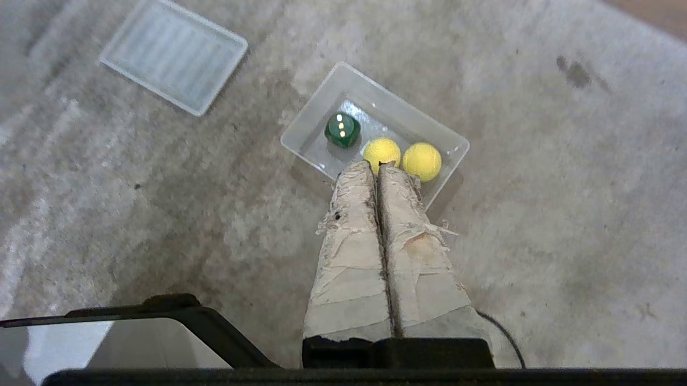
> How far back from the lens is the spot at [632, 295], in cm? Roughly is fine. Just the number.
58
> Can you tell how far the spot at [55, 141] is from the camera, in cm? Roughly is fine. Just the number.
71
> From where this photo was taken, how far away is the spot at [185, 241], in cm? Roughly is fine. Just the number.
65
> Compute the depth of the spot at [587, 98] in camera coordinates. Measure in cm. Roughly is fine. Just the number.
63
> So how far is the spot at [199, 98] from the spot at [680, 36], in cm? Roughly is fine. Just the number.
93
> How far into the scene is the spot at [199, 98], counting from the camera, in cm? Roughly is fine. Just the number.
69
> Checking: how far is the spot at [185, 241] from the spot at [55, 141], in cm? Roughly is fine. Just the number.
36
